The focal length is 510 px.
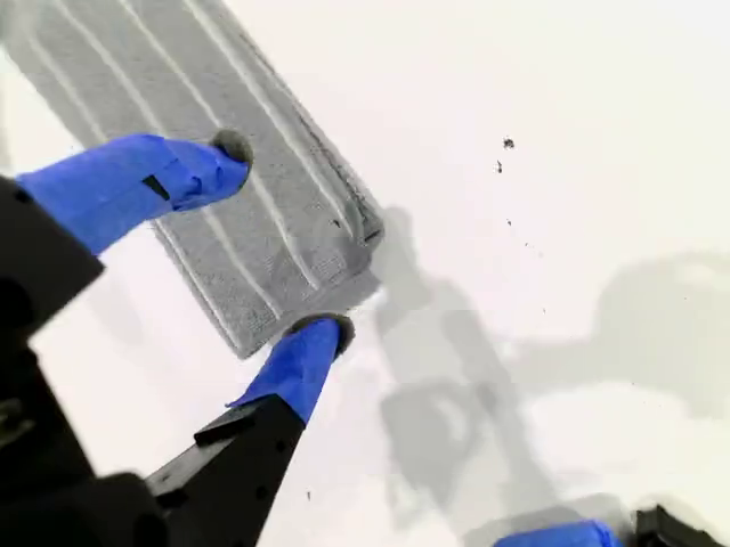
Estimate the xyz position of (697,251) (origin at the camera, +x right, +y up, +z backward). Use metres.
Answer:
(0.110, 0.007, -0.174)

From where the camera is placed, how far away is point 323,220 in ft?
0.656

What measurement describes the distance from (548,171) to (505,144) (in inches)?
0.71

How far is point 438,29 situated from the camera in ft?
0.607

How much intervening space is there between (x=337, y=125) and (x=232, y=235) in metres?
0.060

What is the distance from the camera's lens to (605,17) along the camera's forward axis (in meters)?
0.165

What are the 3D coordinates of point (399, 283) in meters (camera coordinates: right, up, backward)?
(0.012, -0.004, -0.203)

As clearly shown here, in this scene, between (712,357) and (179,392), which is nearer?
(712,357)

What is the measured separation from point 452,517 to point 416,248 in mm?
109

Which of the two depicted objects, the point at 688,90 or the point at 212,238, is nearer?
the point at 688,90

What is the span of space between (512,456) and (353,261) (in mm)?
96

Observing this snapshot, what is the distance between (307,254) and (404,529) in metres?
0.120

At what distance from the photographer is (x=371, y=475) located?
214 millimetres

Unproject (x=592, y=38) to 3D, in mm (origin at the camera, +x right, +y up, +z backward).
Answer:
(72, 76, -168)

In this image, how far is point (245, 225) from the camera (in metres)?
0.205

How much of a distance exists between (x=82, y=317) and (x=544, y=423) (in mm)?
214

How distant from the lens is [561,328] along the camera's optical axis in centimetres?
18.9

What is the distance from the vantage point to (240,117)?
0.207 meters

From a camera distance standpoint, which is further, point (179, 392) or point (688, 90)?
point (179, 392)

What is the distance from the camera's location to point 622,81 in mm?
168

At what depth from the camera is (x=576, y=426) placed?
0.191m
